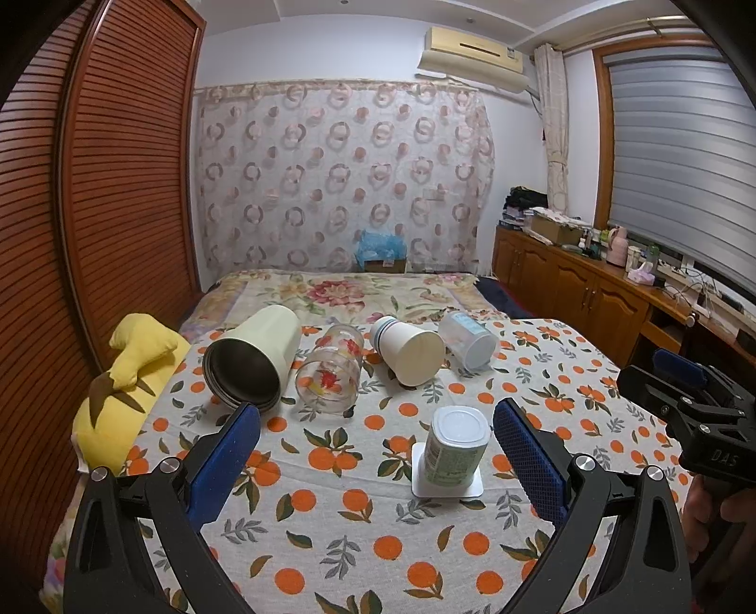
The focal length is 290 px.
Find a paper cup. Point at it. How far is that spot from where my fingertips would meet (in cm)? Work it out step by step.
Where the fingertips would meet: pixel (376, 397), depth ≈ 13.1 cm
Paper cup: pixel (413, 353), depth ≈ 32.2 cm
Ahead = object depth − fingertip depth = 32.2 − 13.1 = 19.1 cm
Right of the fingertips ≈ 4.1 cm
Down from the fingertips ≈ 0.1 cm
Straight-line distance = √(ahead² + right² + down²) = √(19.1² + 4.1² + 0.1²) = 19.5 cm
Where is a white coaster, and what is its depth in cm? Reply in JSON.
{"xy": [424, 489], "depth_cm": 21.4}
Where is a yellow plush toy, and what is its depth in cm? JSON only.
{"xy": [137, 367], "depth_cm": 41.4}
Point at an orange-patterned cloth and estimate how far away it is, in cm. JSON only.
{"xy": [321, 521], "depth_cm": 18.3}
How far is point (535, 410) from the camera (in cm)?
29.8
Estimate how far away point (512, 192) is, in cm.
202.5
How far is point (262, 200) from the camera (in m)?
1.913
